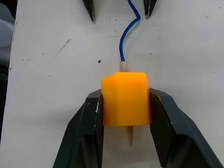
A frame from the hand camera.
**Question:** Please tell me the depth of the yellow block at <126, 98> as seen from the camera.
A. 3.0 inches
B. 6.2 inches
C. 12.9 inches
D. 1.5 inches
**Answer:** A

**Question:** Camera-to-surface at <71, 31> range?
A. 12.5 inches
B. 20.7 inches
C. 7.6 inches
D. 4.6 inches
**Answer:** D

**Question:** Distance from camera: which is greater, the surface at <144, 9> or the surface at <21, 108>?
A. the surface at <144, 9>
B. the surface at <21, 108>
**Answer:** A

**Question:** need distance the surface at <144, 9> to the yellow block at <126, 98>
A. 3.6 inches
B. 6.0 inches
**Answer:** A

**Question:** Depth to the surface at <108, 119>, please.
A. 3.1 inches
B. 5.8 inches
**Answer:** A

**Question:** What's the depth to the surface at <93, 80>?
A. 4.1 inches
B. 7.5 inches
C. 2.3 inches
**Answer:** A

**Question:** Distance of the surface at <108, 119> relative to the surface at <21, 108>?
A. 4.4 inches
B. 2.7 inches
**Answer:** B

